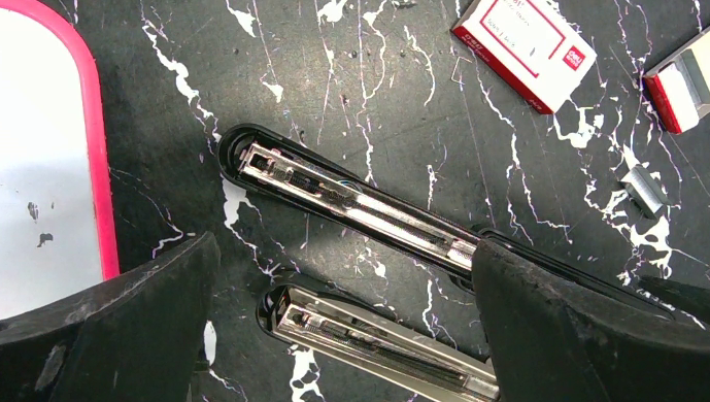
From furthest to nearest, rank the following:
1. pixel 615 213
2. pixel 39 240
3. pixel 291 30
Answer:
pixel 615 213 > pixel 291 30 > pixel 39 240

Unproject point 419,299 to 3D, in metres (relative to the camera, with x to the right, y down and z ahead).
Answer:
(0.035, 0.053, 0.242)

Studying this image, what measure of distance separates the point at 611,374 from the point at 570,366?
0.52 inches

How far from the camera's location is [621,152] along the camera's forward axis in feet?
0.838

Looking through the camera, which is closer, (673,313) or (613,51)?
(613,51)

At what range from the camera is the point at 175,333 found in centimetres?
11.5

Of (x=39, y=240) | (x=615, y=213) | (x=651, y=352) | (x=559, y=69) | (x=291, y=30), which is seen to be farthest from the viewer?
(x=615, y=213)

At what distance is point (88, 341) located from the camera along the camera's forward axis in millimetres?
77

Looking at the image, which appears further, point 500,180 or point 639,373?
point 500,180

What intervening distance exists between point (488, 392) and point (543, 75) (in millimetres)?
165

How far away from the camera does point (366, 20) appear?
0.213m

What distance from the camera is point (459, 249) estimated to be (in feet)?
0.711

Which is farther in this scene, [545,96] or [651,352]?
[545,96]

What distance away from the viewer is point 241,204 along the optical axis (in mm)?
214

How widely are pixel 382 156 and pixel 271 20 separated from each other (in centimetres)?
8.4

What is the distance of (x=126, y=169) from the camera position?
20.1 centimetres

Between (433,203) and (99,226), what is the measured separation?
154 millimetres

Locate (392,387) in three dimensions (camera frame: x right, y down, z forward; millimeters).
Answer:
(20, 102, 247)

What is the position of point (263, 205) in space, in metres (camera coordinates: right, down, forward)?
(-0.045, 0.002, 0.217)

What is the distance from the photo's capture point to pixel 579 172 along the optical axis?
0.251 metres

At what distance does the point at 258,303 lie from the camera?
22.3 centimetres

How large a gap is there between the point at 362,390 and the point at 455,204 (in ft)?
0.369

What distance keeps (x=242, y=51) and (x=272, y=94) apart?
0.024 meters
